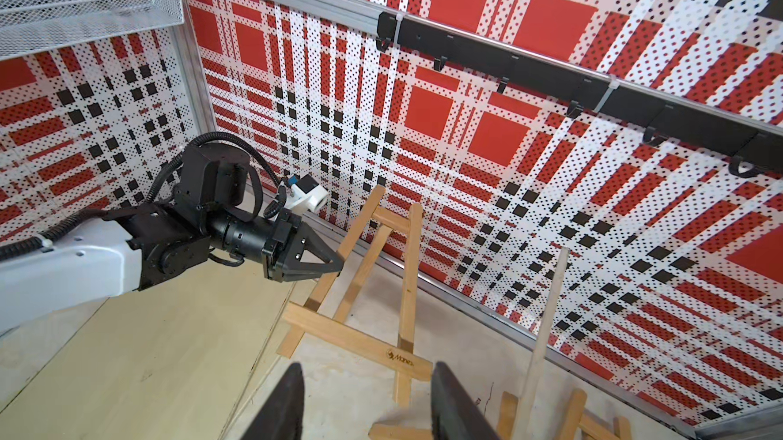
The Euclidean distance from the gripper fingertips to the easel at (348, 340) is 9.9 inches.
